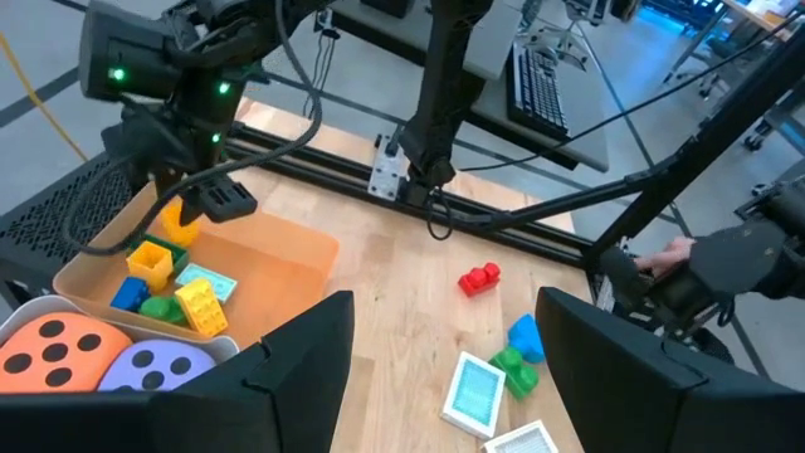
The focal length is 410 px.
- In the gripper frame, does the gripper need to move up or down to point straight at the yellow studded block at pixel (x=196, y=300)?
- down
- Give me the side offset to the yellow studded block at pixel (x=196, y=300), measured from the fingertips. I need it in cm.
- 23.9 cm left
